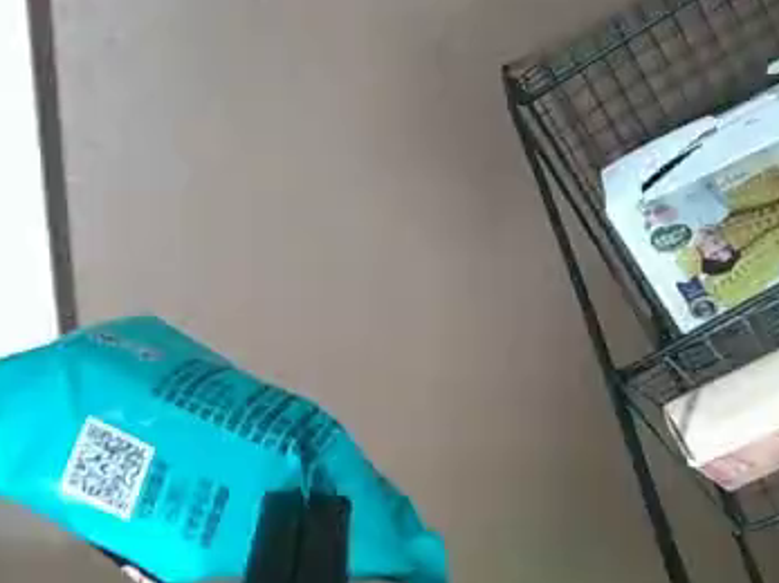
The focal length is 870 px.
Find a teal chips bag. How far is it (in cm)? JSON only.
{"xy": [178, 451], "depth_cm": 15.6}
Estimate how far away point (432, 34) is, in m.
0.456
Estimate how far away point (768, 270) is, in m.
0.431
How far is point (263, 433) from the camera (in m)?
0.156
